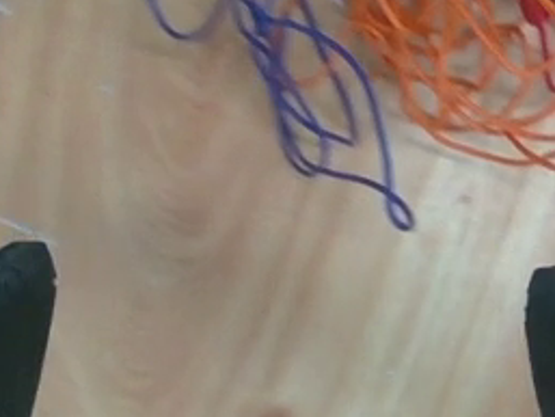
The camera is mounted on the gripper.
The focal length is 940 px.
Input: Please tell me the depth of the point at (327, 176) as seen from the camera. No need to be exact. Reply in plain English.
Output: Its depth is about 30 cm.
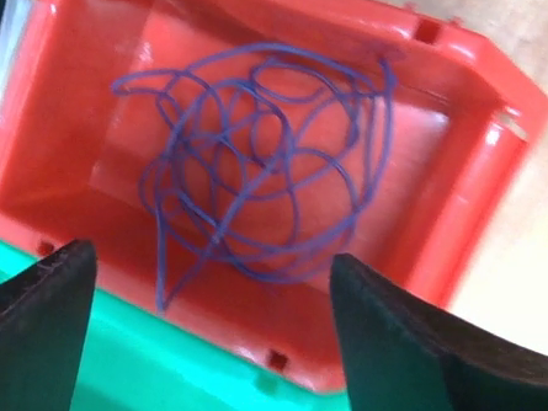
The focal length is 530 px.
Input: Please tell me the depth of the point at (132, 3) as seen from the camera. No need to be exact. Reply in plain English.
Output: Its depth is about 22 cm.
